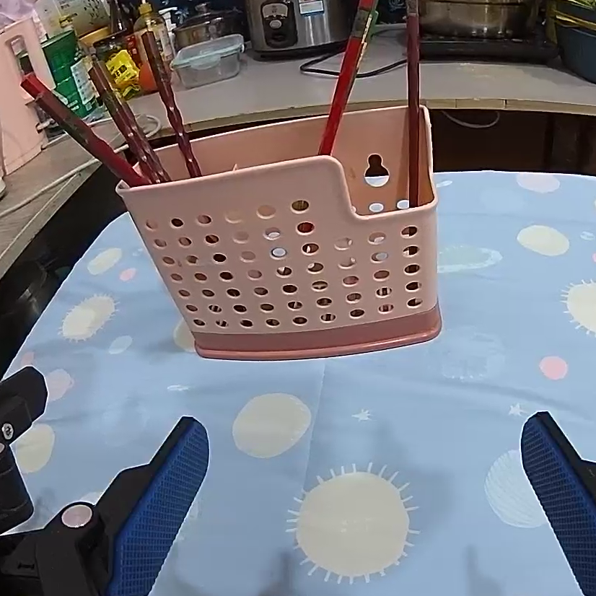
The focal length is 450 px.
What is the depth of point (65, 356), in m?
0.34
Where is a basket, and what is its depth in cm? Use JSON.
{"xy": [284, 254], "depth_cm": 25.8}
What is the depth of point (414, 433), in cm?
26.0
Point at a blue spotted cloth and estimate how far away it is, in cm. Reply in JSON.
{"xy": [364, 583], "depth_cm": 19.9}
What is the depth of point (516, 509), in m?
0.22
